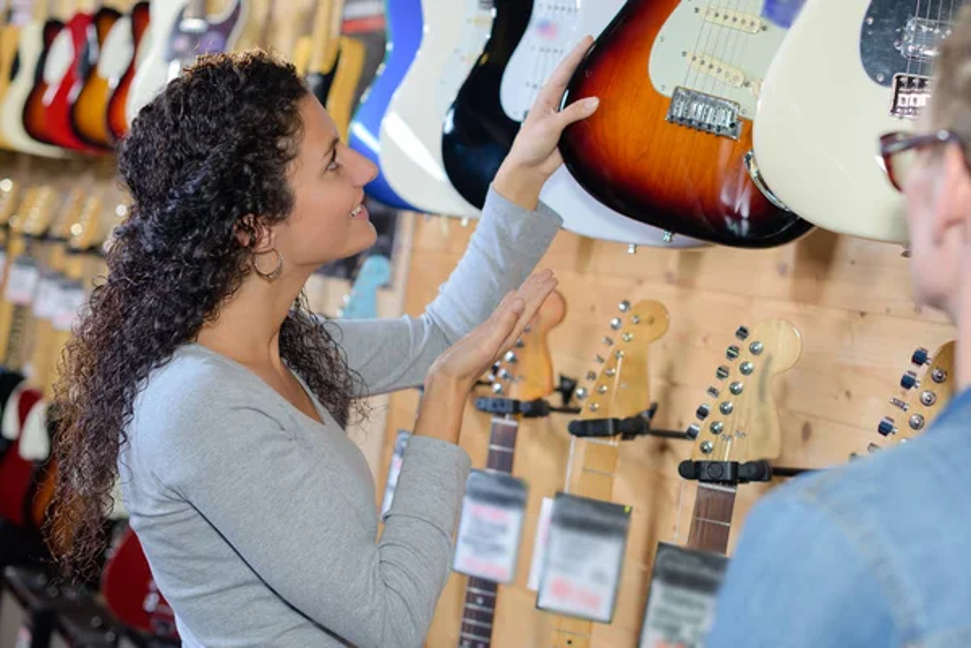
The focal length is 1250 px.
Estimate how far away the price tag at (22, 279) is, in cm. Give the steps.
Endpoints: (27, 255), (18, 304)
Actual size ≈ 13.8 cm
Apparent size = √((27 − 18)² + (304 − 255)²) = 50 px
Depth = focal length × actual size ÷ apparent size = 1250 × 13.8 ÷ 50 = 345.0 cm
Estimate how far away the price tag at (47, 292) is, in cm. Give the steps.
Endpoints: (52, 271), (41, 318)
Actual size ≈ 13.0 cm
Apparent size = √((52 − 41)² + (318 − 271)²) = 48 px
Depth = focal length × actual size ÷ apparent size = 1250 × 13.0 ÷ 48 = 338.5 cm
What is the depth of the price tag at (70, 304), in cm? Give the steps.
Endpoints: (74, 279), (63, 330)
Actual size ≈ 13.9 cm
Apparent size = √((74 − 63)² + (330 − 279)²) = 52 px
Depth = focal length × actual size ÷ apparent size = 1250 × 13.9 ÷ 52 = 334.1 cm
